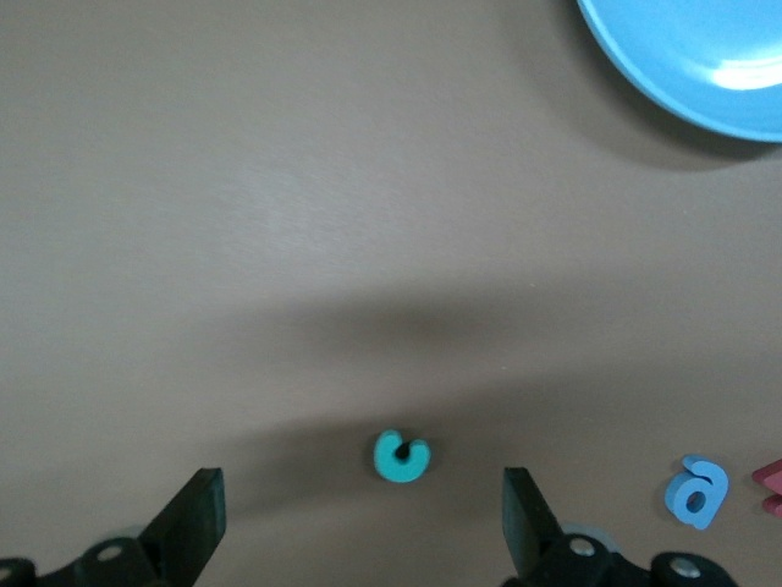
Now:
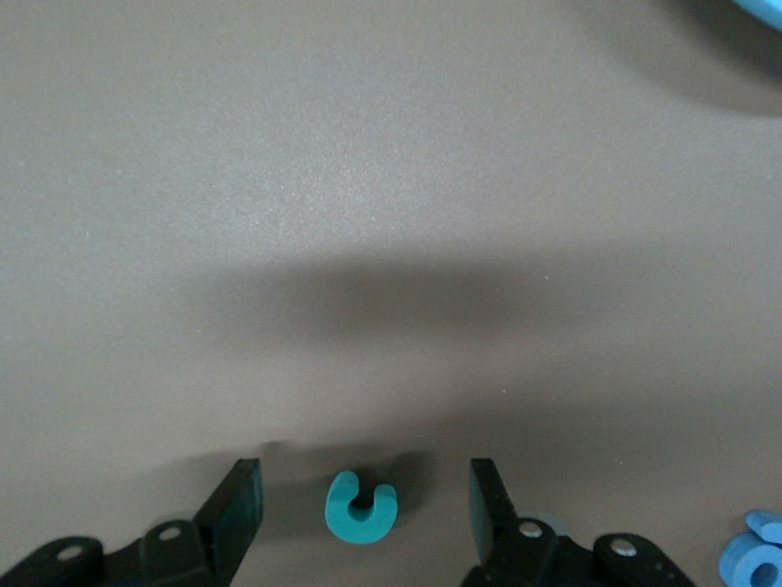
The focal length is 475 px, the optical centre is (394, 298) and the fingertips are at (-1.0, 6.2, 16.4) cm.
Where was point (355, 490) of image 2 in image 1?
[397, 442]
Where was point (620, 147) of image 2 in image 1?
[580, 193]
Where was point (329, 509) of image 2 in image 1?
[376, 456]
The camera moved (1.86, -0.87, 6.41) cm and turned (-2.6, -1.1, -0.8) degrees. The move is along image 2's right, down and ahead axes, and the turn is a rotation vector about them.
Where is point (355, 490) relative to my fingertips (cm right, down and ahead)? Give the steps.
In image 1: (397, 442)
Lens distortion: small
With the camera's turn undone = (397, 442) rotated by (2.6, 1.1, 0.8) degrees = (404, 419)
Parallax in y = 419 − 490 = -71 px
Pixels from centre = 419 − 298 = 121 px
Depth = (focal length × move down − pixels from centre × move ahead) / parallax = (475 × (-0.87) − 121 × 6.41) / (-71) = (-413.25 − 775.61) / (-71) = -1188.86 / (-71) = 16.7 cm
Right of the camera = (x − centre x) × depth / focal length = (355 − 394) × 16.7 / 475 = -1.4 cm
Down from the camera = (y − centre y) × depth / focal length = (490 − 298) × 16.7 / 475 = 6.8 cm
From the fingertips = (right, down, depth) − fingertips = (-1.4, 6.8, 16.7) − (-1.0, 6.2, 16.4) = (-0.4, 0.6, 0.3) cm
If I closed now, would that point be between the fingertips? yes
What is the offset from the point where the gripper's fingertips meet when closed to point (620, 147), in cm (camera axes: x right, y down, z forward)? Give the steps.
In image 1: (580, 193)
Lens distortion: small
With the camera's turn undone = (580, 193) rotated by (2.6, 1.1, 0.8) degrees = (594, 172)
Parallax in x = 594 − 620 = -26 px
Pixels from centre = 594 − 394 = 200 px
Depth = (focal length × move right − pixels from centre × move ahead) / parallax = (475 × 1.86 − 200 × 6.41) / (-26) = (883.5 − 1282) / (-26) = -398.5 / (-26) = 15.3 cm
Right of the camera = (x − centre x) × depth / focal length = (620 − 394) × 15.3 / 475 = 7.3 cm
Down from the camera = (y − centre y) × depth / focal length = (147 − 298) × 15.3 / 475 = -4.9 cm
From the fingertips = (right, down, depth) − fingertips = (7.3, -4.9, 15.3) − (-1.0, 6.2, 16.4) = (8.3, -11.1, -1.1) cm
If I closed now, would that point be between the fingertips? no
